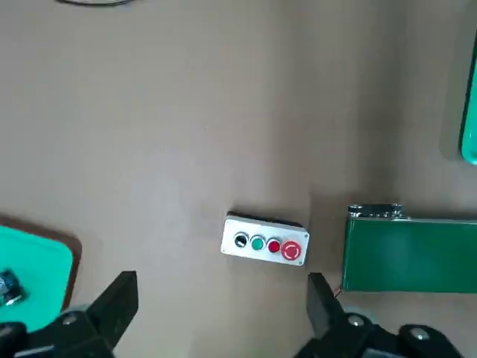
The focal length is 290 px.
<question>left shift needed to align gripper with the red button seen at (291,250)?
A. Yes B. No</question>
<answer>B. No</answer>
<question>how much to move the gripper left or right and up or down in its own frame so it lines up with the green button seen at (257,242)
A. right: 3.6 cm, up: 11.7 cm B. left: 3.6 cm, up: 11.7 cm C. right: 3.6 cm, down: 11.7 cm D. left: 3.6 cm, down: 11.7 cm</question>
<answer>C. right: 3.6 cm, down: 11.7 cm</answer>
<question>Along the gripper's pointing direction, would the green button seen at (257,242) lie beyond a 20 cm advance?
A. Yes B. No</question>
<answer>A. Yes</answer>
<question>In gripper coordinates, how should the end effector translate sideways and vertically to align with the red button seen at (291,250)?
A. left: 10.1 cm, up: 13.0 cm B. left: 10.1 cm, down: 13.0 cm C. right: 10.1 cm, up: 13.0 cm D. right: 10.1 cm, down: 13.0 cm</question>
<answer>D. right: 10.1 cm, down: 13.0 cm</answer>
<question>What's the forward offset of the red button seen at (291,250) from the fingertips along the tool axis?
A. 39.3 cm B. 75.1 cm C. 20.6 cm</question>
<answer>A. 39.3 cm</answer>
